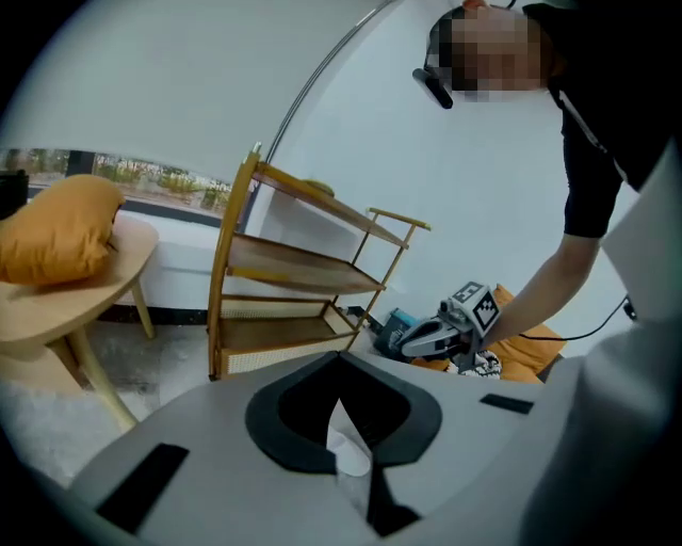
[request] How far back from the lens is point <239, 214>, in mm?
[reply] 281
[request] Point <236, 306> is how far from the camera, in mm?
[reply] 644
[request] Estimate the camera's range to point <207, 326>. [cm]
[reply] 57.8
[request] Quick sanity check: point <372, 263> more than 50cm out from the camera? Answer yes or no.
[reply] Yes
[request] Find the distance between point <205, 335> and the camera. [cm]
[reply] 55.0
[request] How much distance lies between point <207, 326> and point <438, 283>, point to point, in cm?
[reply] 138.2
